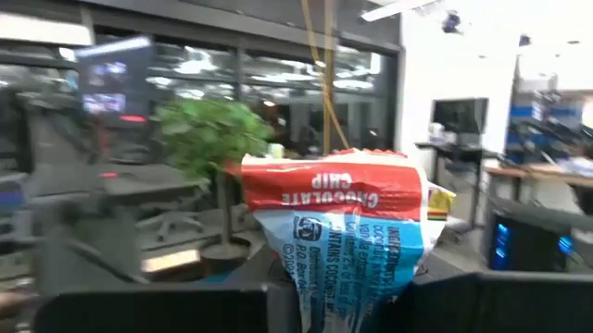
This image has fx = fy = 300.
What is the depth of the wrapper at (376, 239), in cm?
6.4
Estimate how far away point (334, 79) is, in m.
4.184
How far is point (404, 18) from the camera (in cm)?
420.5
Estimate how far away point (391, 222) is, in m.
0.062
